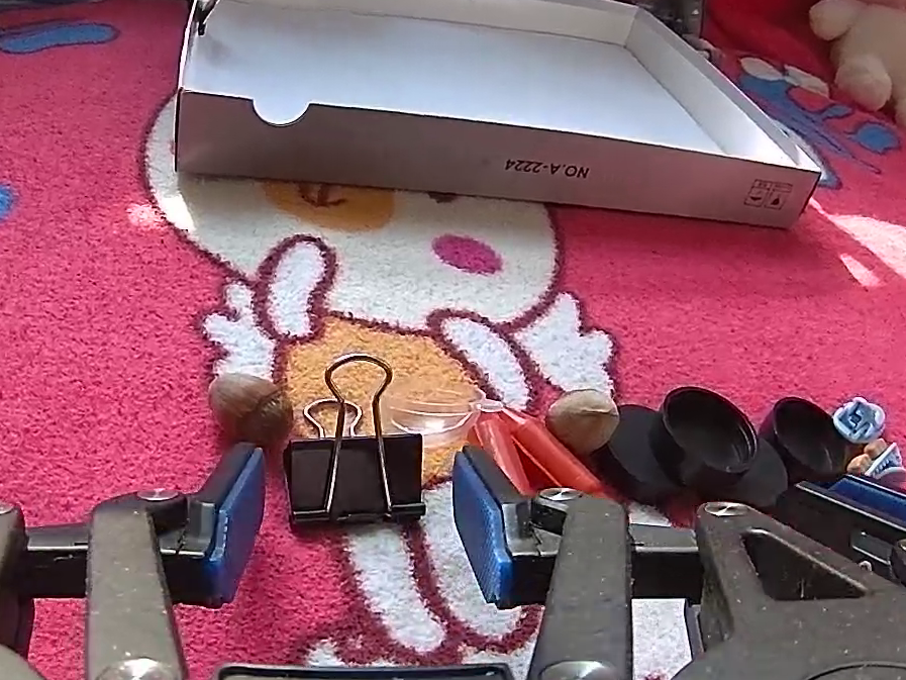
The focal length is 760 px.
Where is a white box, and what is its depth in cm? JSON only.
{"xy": [319, 72], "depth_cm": 37.8}
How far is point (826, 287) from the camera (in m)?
0.302
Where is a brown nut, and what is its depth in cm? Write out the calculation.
Pixel: (253, 409)
Opposite edges: (209, 396), (293, 421)
Size in pixels = √((293 - 209)² + (421 - 396)²) = 88 px
Physical size ≈ 2.2 cm
Distance from the camera = focal length × physical size / size in pixels = 760 × 2.2 / 88 = 19.0 cm
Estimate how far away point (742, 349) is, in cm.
25.8
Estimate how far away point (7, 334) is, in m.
0.205
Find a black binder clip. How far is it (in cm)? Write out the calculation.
Pixel: (342, 478)
Opposite edges: (292, 440), (421, 436)
Size in pixels = √((421 - 292)² + (440 - 436)²) = 129 px
Physical size ≈ 3.2 cm
Distance from the camera = focal length × physical size / size in pixels = 760 × 3.2 / 129 = 18.9 cm
